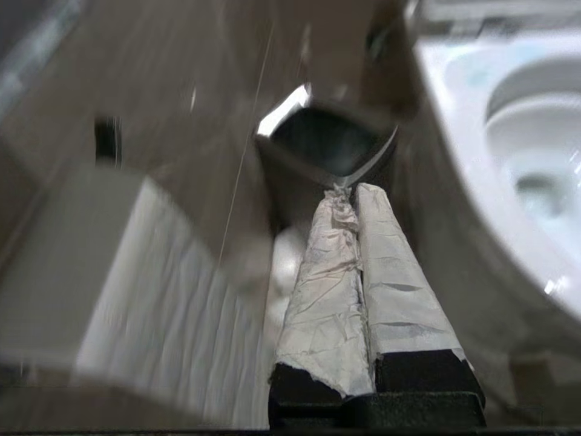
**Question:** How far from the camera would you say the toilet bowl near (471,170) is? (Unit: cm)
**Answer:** approx. 43.3 cm

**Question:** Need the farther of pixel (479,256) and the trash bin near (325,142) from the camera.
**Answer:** the trash bin near (325,142)

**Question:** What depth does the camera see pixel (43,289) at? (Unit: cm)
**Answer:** approx. 17.9 cm

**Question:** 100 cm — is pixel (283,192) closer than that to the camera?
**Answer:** yes

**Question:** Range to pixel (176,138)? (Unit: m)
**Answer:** approx. 0.448 m

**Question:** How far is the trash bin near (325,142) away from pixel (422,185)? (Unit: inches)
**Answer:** approx. 9.1 in

